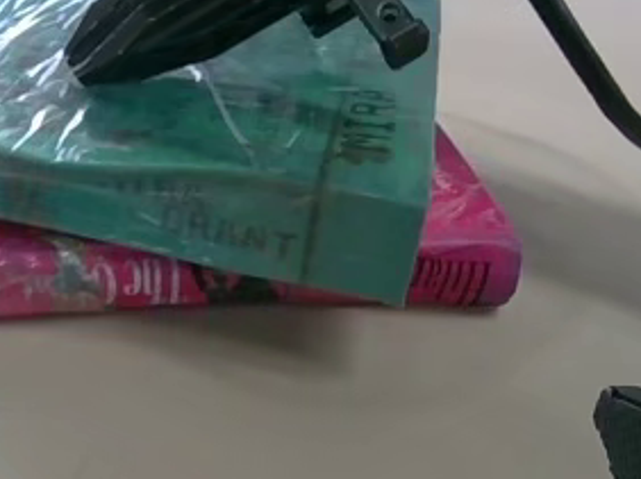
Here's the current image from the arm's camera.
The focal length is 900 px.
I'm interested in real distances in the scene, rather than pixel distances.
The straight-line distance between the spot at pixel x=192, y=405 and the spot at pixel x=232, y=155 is 2.5 inches.
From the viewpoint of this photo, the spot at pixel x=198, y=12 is 9.7 inches away.
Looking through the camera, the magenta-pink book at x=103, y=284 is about 9.2 inches away.
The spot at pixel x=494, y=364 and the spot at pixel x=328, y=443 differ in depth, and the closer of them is the spot at pixel x=328, y=443.
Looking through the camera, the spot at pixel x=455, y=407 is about 9.0 inches away.
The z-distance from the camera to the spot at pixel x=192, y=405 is 8.3 inches.
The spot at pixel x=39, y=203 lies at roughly 8.8 inches from the camera.
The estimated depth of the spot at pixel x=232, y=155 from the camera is 8.9 inches.
